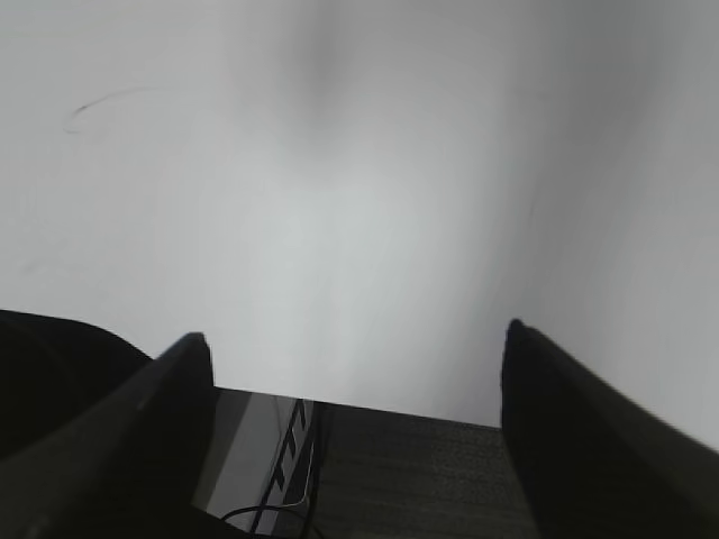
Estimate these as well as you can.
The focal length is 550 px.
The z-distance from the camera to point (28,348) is 14.9 in.
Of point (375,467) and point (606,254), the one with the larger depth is point (375,467).
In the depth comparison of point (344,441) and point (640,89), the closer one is point (640,89).
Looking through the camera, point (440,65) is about 7.8 in away.
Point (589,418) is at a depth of 3.3 in.
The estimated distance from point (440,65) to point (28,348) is 13.4 in.
